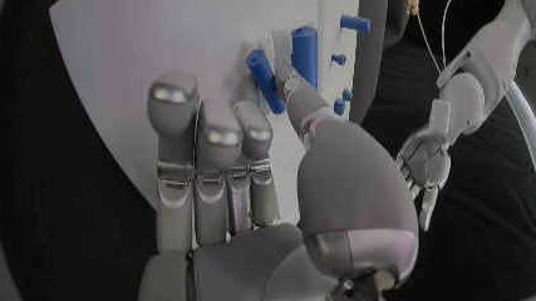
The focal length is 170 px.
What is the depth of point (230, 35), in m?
0.111
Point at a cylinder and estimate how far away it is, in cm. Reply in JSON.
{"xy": [305, 52], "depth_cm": 13.8}
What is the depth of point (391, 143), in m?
1.045
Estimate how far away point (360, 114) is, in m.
0.563
